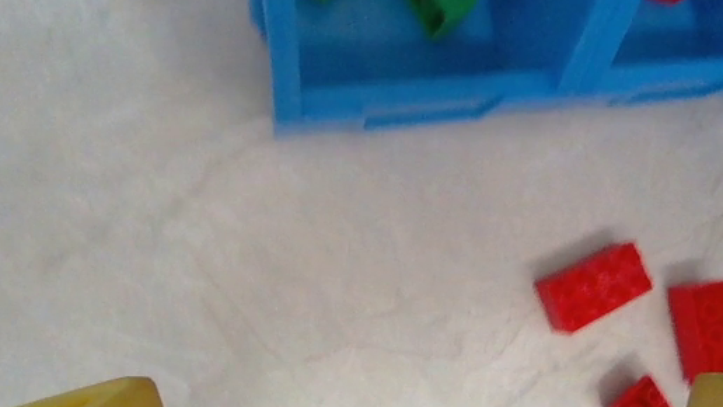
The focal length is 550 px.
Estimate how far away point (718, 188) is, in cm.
37.0
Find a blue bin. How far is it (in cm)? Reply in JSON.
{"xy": [545, 39], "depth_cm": 28.3}
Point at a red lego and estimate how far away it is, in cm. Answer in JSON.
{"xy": [596, 287], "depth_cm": 31.6}
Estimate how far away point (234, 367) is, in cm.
27.7
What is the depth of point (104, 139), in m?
0.274
